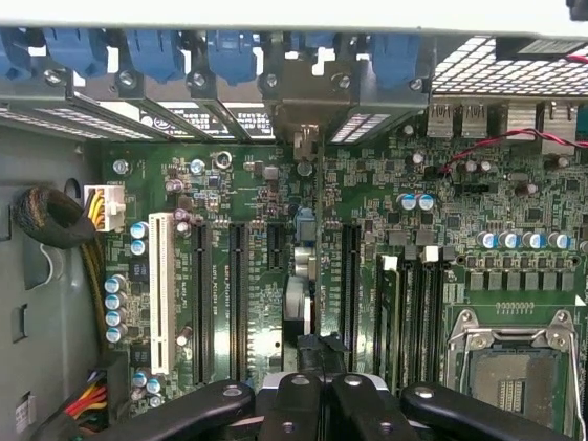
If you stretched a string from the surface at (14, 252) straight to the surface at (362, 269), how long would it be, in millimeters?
164 mm
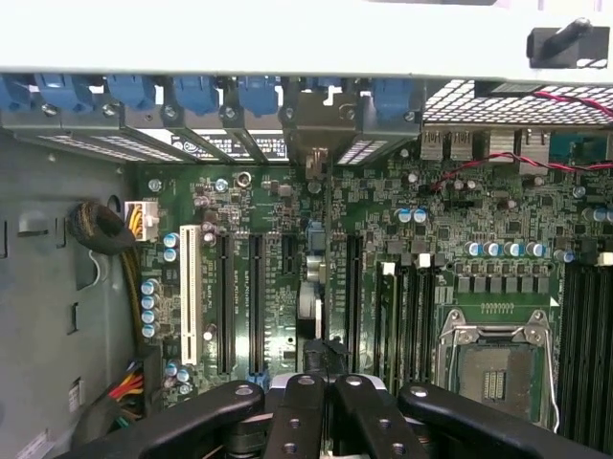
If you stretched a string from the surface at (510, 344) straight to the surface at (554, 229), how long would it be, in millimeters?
81 mm
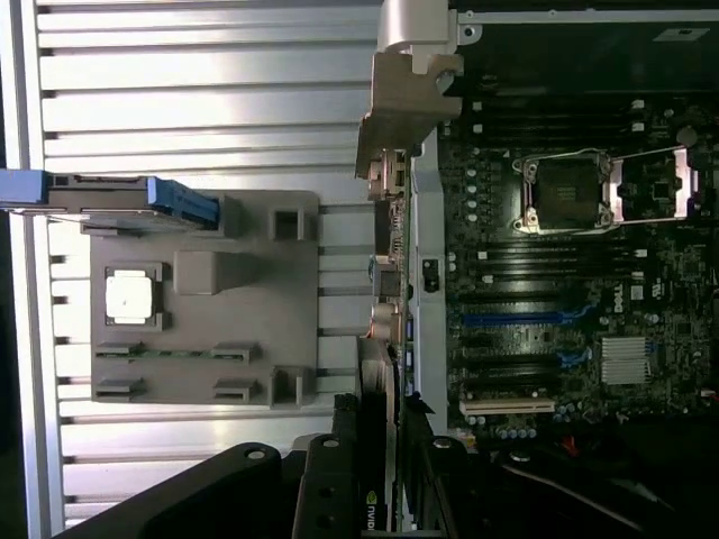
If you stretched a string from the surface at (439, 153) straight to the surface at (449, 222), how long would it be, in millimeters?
65 mm
